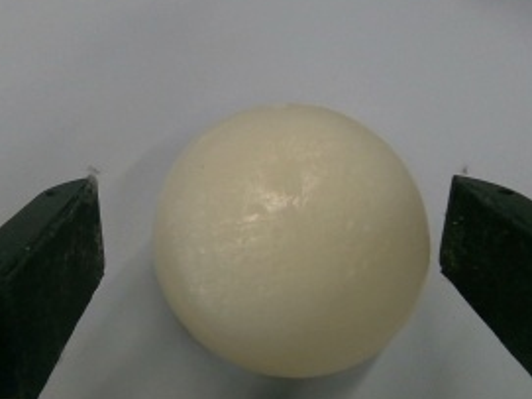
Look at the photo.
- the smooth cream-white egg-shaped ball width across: 6.3 cm
